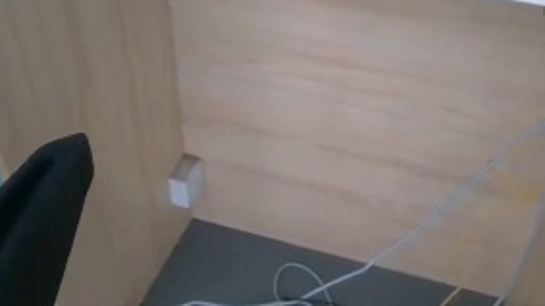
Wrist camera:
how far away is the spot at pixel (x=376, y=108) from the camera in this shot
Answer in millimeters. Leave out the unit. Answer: 1108
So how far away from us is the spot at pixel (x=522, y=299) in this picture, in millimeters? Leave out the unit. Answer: 1109
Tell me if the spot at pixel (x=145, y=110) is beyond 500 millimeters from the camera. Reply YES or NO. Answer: YES
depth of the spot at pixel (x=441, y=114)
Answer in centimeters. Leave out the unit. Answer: 107.6
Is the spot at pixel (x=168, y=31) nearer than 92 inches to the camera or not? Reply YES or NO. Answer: YES
